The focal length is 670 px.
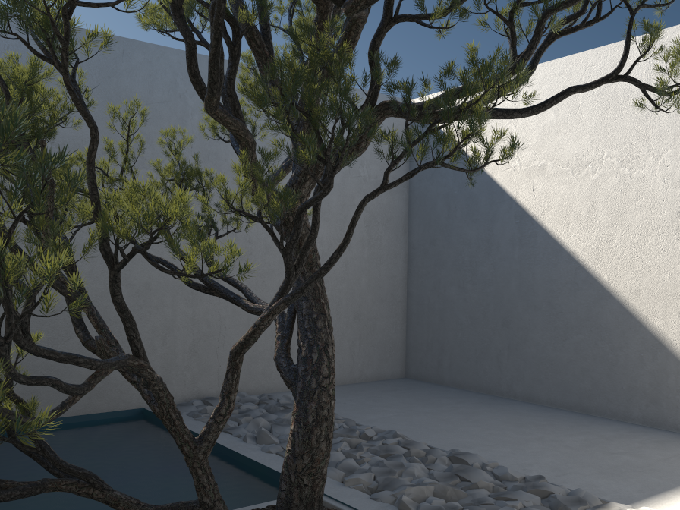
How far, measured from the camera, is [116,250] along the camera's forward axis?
1563mm

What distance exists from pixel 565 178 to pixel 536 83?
2.78 feet

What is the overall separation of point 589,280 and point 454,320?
4.69ft

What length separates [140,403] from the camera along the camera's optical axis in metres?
5.05

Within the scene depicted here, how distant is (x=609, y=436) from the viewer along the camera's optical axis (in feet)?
14.4

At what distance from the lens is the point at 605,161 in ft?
16.5

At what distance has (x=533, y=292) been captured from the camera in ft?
18.0

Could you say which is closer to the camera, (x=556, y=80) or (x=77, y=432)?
(x=77, y=432)

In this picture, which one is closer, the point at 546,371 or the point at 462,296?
the point at 546,371

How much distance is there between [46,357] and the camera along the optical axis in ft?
4.53

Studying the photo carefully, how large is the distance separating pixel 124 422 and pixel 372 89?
12.1 feet

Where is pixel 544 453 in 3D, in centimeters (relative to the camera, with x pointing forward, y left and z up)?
(393, -122, -118)

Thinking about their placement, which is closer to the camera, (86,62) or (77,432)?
(77,432)

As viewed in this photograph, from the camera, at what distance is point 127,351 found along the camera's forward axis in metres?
5.00

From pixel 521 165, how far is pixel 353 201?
156 cm

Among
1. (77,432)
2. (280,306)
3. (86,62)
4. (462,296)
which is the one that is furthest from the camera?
(462,296)

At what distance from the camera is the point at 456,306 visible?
616 cm

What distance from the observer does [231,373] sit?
2.16 meters

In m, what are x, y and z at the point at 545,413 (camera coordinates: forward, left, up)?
(5.07, -1.57, -1.21)

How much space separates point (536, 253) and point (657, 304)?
108 cm

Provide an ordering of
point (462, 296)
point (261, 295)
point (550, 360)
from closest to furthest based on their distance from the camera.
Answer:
point (550, 360)
point (261, 295)
point (462, 296)

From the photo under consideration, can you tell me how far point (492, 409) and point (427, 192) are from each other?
7.44ft

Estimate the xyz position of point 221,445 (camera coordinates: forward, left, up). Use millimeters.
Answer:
(4030, 727, -1166)
